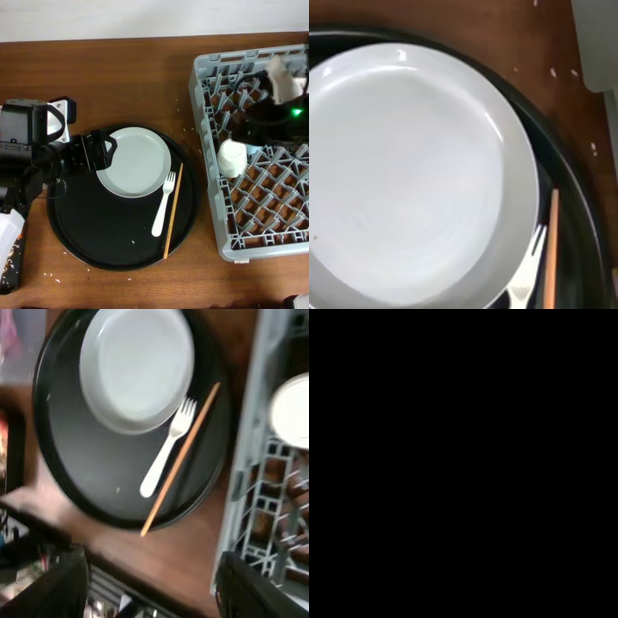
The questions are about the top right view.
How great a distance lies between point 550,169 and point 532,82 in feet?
0.235

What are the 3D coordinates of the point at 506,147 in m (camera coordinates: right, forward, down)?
(0.032, 0.360, -0.005)

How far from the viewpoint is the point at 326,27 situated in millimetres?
312

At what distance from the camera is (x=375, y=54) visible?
323 millimetres

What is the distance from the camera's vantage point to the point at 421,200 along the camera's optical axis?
33.5 centimetres

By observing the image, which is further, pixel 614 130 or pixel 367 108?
pixel 614 130

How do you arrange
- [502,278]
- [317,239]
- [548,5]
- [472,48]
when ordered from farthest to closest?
[548,5]
[472,48]
[502,278]
[317,239]

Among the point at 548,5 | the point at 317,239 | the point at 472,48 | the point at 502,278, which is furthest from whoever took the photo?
the point at 548,5

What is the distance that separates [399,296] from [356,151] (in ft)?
0.319

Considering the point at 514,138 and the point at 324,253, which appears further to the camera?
the point at 514,138

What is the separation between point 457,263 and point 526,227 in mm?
54

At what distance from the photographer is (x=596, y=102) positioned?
41.9 centimetres

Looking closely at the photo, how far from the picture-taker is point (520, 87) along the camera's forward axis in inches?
15.33

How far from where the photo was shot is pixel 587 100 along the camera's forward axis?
415mm

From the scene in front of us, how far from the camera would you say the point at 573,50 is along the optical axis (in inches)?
16.44

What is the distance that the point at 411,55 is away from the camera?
332 mm

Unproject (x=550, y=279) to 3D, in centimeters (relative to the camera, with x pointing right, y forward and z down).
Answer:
(6.5, 35.7, 9.2)

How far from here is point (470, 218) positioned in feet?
1.142

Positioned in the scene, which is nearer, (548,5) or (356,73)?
(356,73)

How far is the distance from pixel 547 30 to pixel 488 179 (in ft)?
0.463

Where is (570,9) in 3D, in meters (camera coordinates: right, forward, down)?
(0.092, 0.425, -0.124)

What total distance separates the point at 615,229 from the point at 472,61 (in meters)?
0.186

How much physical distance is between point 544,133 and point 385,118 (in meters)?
0.118
